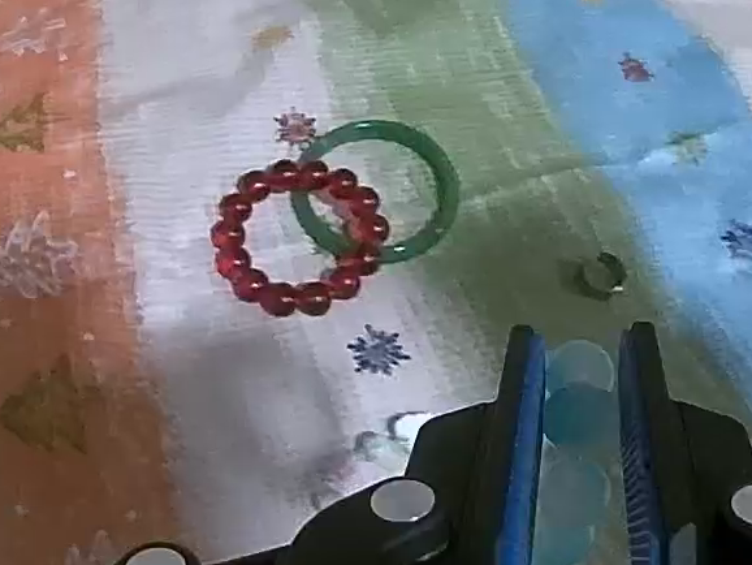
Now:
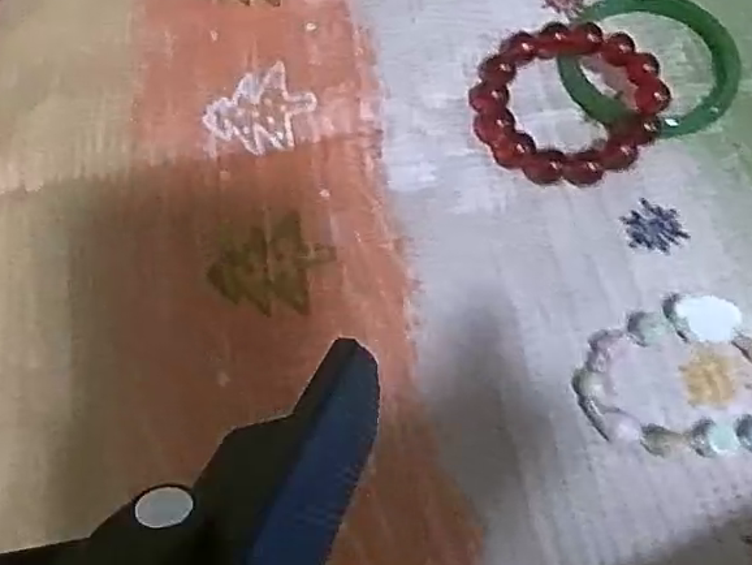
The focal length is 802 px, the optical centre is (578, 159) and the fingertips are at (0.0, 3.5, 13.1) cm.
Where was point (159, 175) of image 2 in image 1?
out of view
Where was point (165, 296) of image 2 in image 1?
out of view
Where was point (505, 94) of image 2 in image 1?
[241, 233]
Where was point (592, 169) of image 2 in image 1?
[320, 301]
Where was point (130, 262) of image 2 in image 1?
out of view
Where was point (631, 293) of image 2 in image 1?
[358, 415]
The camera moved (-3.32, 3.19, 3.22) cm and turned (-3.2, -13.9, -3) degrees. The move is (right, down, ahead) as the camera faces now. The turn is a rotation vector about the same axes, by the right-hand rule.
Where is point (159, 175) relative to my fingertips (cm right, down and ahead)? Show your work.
In image 1: out of view, so can't triangulate
Depth ≈ 25.9 cm
Right of the camera ≈ -15.0 cm
Down from the camera ≈ 0.6 cm
From the fingertips = (right, down, depth) - fingertips = (-15.0, 0.6, 25.9) - (0.0, 3.5, 13.1) = (-15.0, -2.9, 12.8) cm
Would closing now pinch that exact spot? no
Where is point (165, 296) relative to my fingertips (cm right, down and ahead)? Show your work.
In image 1: out of view, so can't triangulate
Depth ≈ 23.3 cm
Right of the camera ≈ -13.4 cm
Down from the camera ≈ 4.5 cm
From the fingertips = (right, down, depth) - fingertips = (-13.4, 4.5, 23.3) - (0.0, 3.5, 13.1) = (-13.4, 1.0, 10.2) cm
Would closing now pinch that exact spot? no
